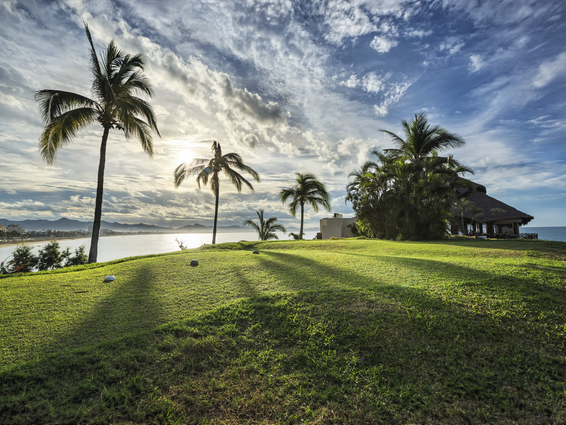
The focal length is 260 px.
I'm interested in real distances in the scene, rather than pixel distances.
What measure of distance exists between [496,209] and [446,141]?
10.6m

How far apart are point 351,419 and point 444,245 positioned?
36.0 ft

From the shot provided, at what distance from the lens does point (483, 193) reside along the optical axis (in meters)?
25.3

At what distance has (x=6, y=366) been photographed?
2737mm

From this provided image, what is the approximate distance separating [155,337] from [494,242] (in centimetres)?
1429

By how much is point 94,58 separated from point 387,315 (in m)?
13.4

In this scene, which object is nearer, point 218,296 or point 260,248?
point 218,296

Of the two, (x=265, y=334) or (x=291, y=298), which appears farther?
(x=291, y=298)

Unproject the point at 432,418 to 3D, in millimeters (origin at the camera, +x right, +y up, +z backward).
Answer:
(1371, -1888, -2345)

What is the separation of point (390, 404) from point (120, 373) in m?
2.73

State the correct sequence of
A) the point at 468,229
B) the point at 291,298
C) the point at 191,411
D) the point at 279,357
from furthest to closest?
the point at 468,229, the point at 291,298, the point at 279,357, the point at 191,411

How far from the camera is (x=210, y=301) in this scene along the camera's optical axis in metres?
4.36

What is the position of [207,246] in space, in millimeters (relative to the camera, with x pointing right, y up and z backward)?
(-3900, -1770, -13354)

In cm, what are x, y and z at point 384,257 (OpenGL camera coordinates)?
(333, -147, -839)

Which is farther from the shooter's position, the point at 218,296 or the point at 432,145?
the point at 432,145

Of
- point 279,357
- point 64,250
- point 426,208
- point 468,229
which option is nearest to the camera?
point 279,357

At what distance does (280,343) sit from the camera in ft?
10.6

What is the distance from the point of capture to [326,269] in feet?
21.9

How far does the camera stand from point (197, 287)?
5241 millimetres

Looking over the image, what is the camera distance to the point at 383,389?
2602 mm

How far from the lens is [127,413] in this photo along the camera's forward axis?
91.0 inches

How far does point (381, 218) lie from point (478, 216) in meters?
12.7

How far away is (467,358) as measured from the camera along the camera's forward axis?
3.02 meters
